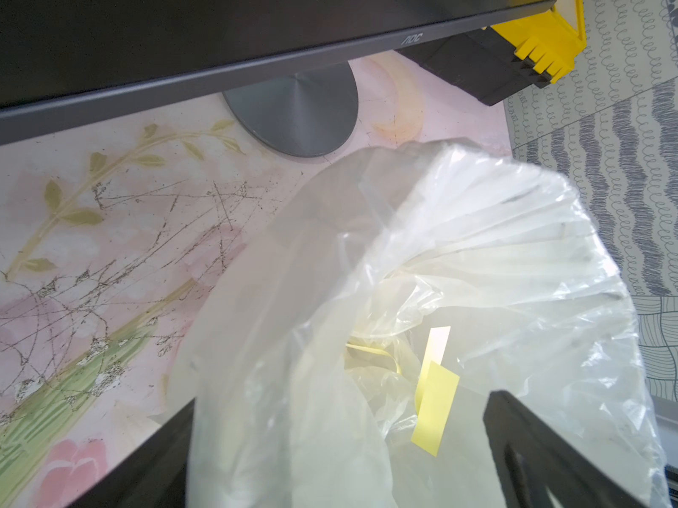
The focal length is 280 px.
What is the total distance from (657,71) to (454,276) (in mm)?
652

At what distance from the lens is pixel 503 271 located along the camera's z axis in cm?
17.9

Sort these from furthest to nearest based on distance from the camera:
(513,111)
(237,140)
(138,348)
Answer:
(513,111) > (237,140) > (138,348)

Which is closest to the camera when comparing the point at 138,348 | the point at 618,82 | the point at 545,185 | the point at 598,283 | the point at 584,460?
the point at 584,460

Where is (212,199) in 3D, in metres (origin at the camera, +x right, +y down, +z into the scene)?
(-0.144, -0.059, 0.333)

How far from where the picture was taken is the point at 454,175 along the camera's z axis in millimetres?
105

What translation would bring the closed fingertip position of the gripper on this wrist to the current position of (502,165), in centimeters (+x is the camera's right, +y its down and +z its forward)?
(6.5, -8.4, 2.2)

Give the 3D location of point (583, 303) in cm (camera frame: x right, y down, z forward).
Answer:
(14.9, 2.8, 16.5)

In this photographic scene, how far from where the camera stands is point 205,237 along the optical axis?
0.326m

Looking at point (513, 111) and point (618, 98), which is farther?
point (513, 111)

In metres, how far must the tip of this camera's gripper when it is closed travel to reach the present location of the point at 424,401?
0.151

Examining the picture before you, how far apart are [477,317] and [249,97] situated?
1.122 feet

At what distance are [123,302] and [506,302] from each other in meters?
0.338

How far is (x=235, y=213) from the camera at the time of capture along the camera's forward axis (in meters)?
0.342

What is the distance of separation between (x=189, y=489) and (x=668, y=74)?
0.813 meters

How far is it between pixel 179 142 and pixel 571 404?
413 millimetres

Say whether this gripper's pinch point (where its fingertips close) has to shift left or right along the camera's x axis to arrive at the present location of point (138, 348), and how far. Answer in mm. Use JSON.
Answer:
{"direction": "left", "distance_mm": 200}

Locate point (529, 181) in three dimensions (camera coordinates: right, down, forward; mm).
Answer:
(90, -32, 129)

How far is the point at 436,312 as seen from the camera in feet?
0.751

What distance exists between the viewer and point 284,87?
373 millimetres

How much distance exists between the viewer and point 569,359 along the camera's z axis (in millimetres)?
176

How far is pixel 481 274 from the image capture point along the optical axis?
0.188 m

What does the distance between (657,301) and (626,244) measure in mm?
110

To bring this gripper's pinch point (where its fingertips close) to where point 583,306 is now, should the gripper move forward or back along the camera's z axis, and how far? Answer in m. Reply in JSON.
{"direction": "forward", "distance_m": 0.070}

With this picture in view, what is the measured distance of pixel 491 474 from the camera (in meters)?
0.201

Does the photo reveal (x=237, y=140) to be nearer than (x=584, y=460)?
No
